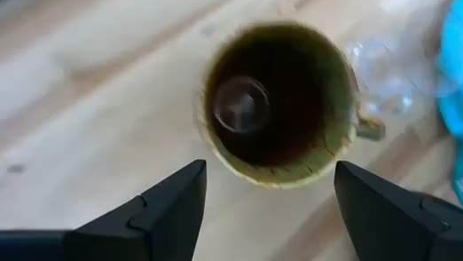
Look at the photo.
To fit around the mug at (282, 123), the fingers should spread 4 in.
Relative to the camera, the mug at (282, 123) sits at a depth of 11 in.
